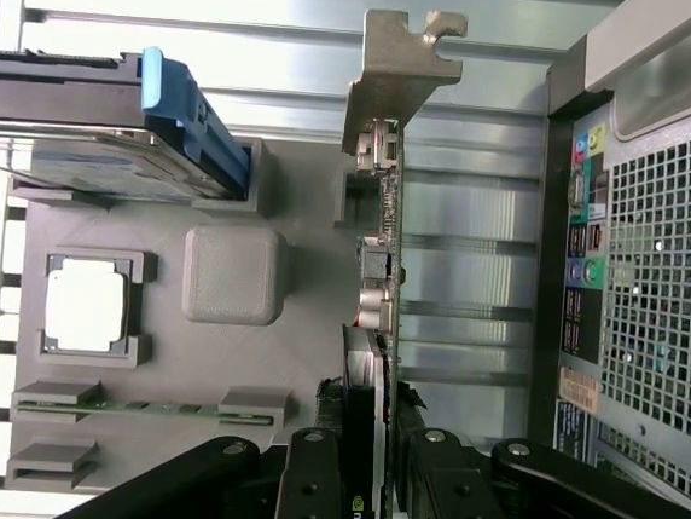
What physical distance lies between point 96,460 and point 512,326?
0.257 meters

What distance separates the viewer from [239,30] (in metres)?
0.286

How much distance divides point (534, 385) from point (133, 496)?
0.241 m

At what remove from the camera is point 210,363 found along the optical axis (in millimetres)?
276

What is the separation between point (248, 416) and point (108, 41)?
9.36 inches

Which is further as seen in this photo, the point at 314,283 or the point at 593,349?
the point at 314,283

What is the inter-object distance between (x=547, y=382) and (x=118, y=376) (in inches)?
9.74

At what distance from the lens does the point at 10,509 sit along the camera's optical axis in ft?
0.917

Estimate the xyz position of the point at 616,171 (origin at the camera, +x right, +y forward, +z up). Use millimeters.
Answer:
(132, 229, 43)

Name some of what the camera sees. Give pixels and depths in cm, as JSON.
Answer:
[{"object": "gpu", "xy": [377, 322], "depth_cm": 14.9}]

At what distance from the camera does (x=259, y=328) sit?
0.277 meters

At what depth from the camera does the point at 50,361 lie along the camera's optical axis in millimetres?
263

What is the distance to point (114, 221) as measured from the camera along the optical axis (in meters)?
0.275

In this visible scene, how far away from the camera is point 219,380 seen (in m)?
0.277

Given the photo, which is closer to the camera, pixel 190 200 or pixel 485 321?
pixel 190 200

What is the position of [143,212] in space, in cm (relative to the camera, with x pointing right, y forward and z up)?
(-11.8, 27.5, 2.7)

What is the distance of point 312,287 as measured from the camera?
0.278m

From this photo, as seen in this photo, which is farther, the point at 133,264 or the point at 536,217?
the point at 536,217
